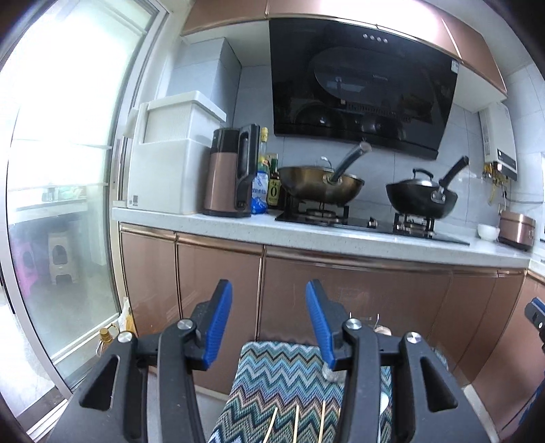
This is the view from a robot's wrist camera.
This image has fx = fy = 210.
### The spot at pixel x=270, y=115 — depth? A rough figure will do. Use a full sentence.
The estimated depth of the spot at pixel x=270, y=115 from the camera is 100 centimetres.

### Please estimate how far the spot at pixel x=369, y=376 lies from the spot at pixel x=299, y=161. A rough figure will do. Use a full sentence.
The distance of the spot at pixel x=369, y=376 from the spot at pixel x=299, y=161 is about 105 centimetres.

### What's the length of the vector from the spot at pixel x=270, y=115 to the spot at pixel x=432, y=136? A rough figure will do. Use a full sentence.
The segment joining the spot at pixel x=270, y=115 and the spot at pixel x=432, y=136 has a length of 87 centimetres.

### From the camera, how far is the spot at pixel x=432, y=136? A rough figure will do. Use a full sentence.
From the lens, the spot at pixel x=432, y=136 is about 74 centimetres away.

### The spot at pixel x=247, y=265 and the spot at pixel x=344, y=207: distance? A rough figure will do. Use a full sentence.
A string stretched from the spot at pixel x=247, y=265 to the spot at pixel x=344, y=207 would measure 45 centimetres.

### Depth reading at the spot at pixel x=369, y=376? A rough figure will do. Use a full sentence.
The distance from the camera to the spot at pixel x=369, y=376 is 5 centimetres.

